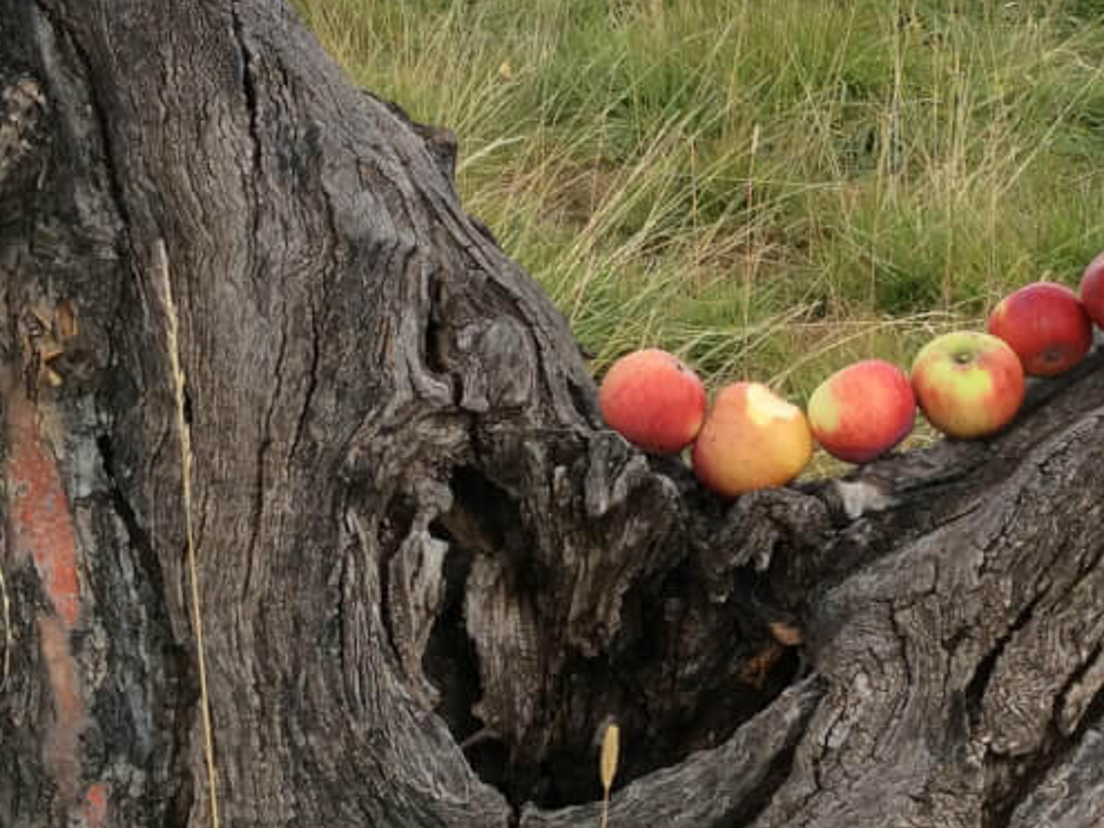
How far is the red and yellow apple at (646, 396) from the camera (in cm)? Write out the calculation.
Edges: (597, 401), (708, 401)
Actual size: about 12.1 cm
Size in pixels = 708 - 597 = 111 px
Focal length: about 1780 px
Distance from the camera = focal length * actual size / size in pixels = 1780 * 12.1 / 111 = 194.0 cm
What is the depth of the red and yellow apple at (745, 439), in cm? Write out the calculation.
Edges: (692, 446), (815, 446)
Actual size: about 13.5 cm
Size in pixels = 815 - 692 = 123 px
Distance from the camera = focal length * actual size / size in pixels = 1780 * 13.5 / 123 = 195.4 cm
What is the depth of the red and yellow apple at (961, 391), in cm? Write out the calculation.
Edges: (910, 381), (1026, 381)
Actual size: about 12.8 cm
Size in pixels = 1026 - 910 = 116 px
Distance from the camera = focal length * actual size / size in pixels = 1780 * 12.8 / 116 = 196.4 cm
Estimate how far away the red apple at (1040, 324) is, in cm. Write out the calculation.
Edges: (1012, 291), (1077, 365)
Actual size: about 11.2 cm
Size in pixels = sqrt((1077 - 1012)^2 + (365 - 291)^2) = 98 px
Distance from the camera = focal length * actual size / size in pixels = 1780 * 11.2 / 98 = 203.4 cm
